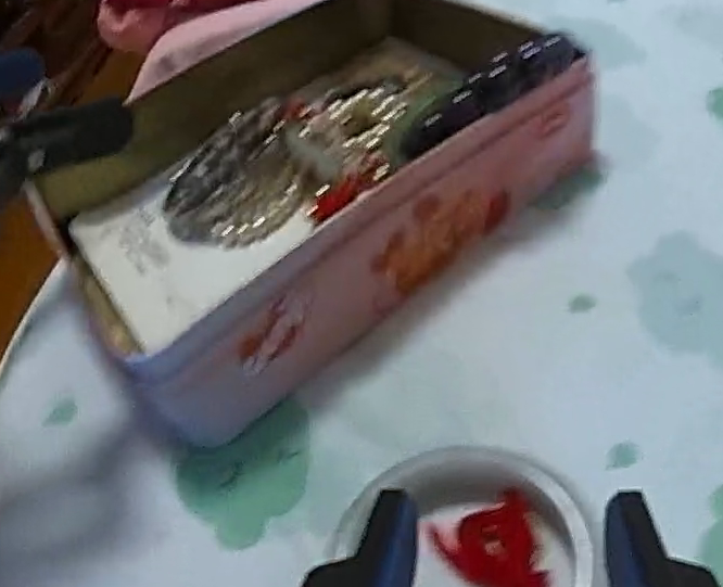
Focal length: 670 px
- pixel (576, 519) distance from lens: 15.3cm
- pixel (661, 161) distance from lens: 24.4cm
- pixel (664, 230) distance from lens: 21.9cm
- pixel (600, 277) distance from lens: 21.3cm
